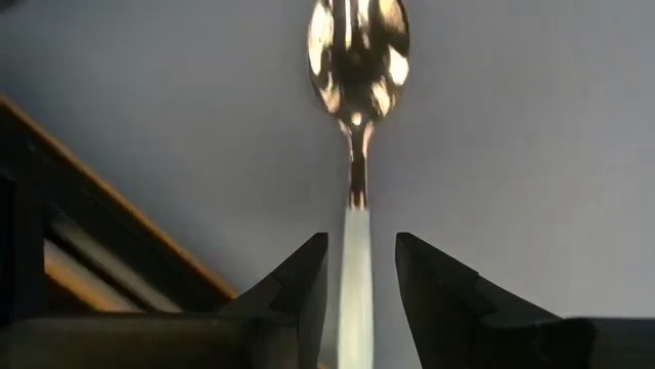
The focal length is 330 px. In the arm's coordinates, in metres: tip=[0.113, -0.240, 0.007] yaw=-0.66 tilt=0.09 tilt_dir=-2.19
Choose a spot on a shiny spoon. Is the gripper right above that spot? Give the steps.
Shiny spoon: pixel (358, 35)
Spot straight below the gripper: (360, 241)
Gap right in the picture ~ -0.003 m
Gap up in the picture ~ 0.064 m
Picture right, in the arm's axes = (cos(yaw), sin(yaw)) = (cos(-0.66), sin(-0.66)) = (0.790, -0.613)
Picture up, in the arm's axes = (-sin(yaw), cos(yaw)) = (0.613, 0.790)
Move = gap right * picture right + gap up * picture up = -0.003 * (0.790, -0.613) + 0.064 * (0.613, 0.790) = (0.037, 0.052) m
New position = tip + move = (0.113, -0.240) + (0.037, 0.052) = (0.150, -0.188) m
Length of the move = sqrt(0.037**2 + 0.052**2) = 0.064 m
Lined up (within 0.02 m)? 0.064 >= 0.02, so no
